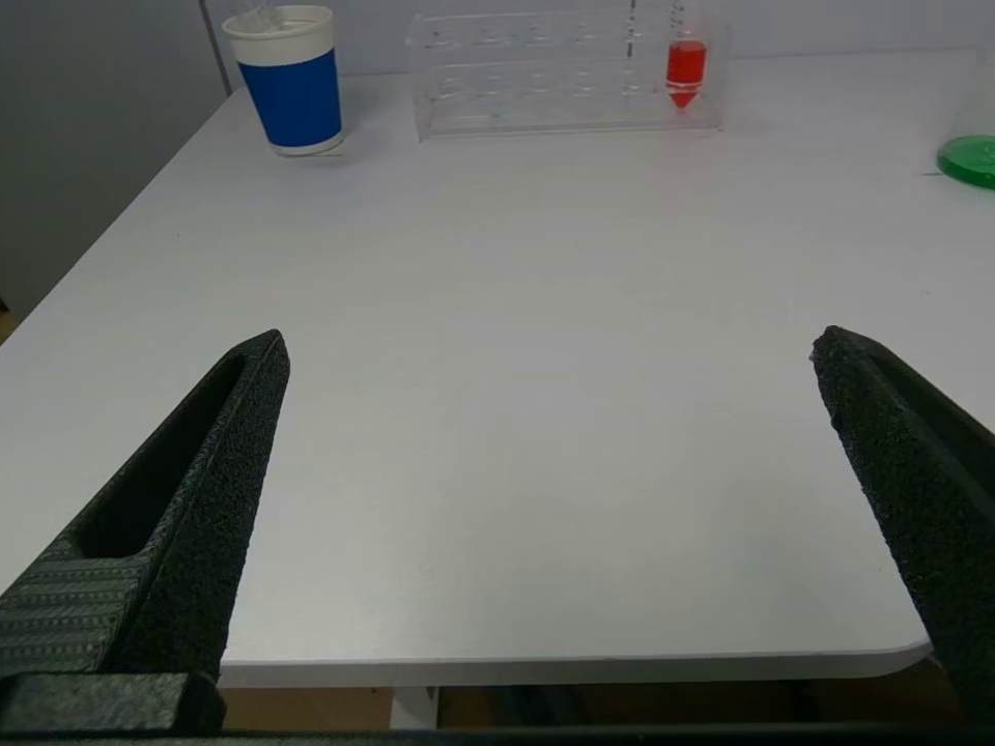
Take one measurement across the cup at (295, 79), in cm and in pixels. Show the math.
Physical span ≈ 6.5 cm
Edges: (250, 90), (336, 71)
Span in the image = √((336 − 250)² + (90 − 71)²) = 88 px
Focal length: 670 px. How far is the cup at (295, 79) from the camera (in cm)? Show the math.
Depth = focal length × physical span / span in the image = 670 × 6.5 / 88 = 49.5 cm
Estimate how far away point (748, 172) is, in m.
0.464
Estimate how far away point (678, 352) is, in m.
0.323
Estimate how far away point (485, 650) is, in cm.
21.5
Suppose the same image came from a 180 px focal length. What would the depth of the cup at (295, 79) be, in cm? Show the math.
Depth = focal length × physical span / span in the image = 180 × 6.5 / 88 = 13.3 cm
